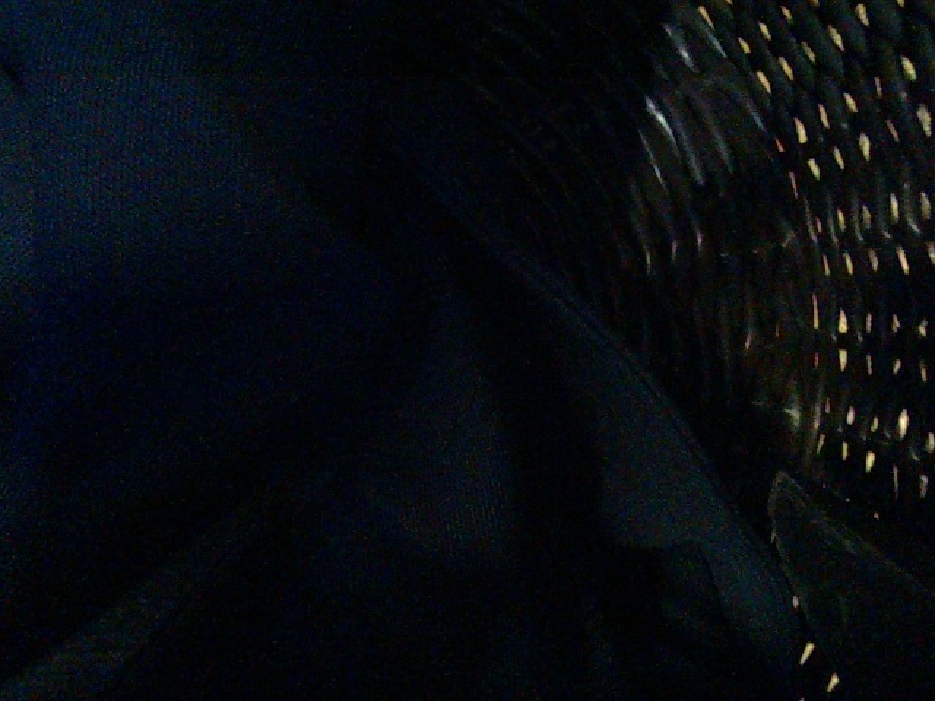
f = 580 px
- left or right from the jaws to the dark navy garment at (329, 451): left
- gripper-frame up/down to the dark navy garment (centimeters): up by 0.5
